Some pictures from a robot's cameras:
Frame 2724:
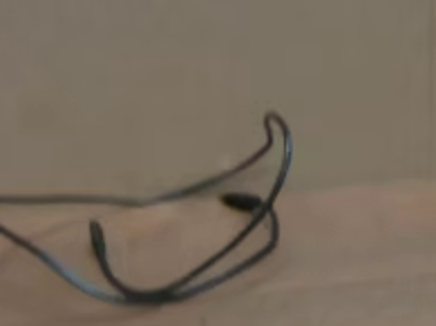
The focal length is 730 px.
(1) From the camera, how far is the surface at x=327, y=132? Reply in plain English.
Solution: It's about 0.621 m away.
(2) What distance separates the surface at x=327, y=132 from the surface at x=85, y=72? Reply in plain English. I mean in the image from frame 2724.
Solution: About 0.194 m.
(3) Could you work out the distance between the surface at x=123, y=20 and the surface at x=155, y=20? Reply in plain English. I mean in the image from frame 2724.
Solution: It comes to 0.023 m.
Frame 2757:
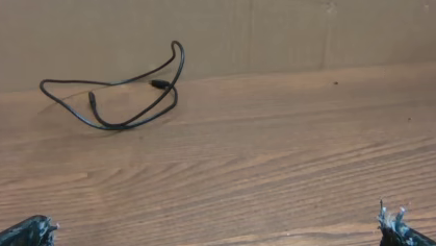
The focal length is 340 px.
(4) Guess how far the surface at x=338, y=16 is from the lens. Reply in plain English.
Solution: I'd say 0.610 m.
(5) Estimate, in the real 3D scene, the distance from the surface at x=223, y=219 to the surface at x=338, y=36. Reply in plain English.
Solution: Somewhere around 0.454 m.
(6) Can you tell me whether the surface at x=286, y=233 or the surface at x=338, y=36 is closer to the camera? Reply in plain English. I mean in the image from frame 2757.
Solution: Pretty sure it's the surface at x=286, y=233.
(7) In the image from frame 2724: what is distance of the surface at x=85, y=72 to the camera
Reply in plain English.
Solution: Roughly 0.611 m.
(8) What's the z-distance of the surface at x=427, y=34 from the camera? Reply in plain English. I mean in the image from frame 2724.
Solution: 0.588 m or so.
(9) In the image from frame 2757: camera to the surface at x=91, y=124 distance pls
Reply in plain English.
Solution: 0.481 m.
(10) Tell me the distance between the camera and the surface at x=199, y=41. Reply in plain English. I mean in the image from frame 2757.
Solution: It's roughly 0.594 m from the lens.
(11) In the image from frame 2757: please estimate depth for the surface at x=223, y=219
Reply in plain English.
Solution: Depth: 0.327 m.
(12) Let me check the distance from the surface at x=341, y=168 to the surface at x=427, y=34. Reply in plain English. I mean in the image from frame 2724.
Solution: That's roughly 0.135 m.
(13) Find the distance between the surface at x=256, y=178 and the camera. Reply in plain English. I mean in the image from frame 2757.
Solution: 0.378 m.
